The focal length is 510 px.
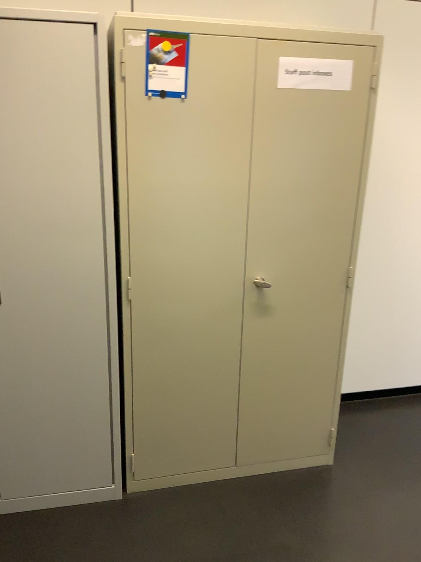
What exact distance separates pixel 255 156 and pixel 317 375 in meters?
1.02

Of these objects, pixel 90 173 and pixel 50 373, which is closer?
pixel 90 173

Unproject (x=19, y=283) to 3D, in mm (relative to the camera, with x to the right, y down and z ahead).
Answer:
(-688, 7, 1825)

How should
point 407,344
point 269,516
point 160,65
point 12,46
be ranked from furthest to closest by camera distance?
point 407,344
point 269,516
point 160,65
point 12,46

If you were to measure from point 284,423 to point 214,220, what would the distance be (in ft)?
3.32

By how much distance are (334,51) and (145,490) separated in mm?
1944

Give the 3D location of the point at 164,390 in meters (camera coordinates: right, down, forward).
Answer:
(-0.19, 0.46, 2.13)

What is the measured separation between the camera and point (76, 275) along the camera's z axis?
73.5 inches

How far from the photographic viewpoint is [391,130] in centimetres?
256

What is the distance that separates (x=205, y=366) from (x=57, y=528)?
2.84 feet

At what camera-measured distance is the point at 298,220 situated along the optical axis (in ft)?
6.68

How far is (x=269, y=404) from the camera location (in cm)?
228

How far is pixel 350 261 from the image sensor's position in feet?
6.97

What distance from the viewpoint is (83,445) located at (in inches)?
82.3

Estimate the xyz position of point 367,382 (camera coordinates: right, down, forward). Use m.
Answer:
(0.93, 0.61, 3.02)

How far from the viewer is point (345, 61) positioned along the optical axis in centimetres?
188

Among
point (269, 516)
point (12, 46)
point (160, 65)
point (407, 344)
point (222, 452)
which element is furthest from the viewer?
point (407, 344)

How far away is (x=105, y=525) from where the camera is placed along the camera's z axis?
2.04 m

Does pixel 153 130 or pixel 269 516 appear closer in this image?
pixel 153 130

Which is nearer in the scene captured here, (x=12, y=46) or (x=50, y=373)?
(x=12, y=46)

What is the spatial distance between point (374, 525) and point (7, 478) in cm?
152

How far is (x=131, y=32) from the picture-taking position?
1678 mm

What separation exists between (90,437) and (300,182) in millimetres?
1336
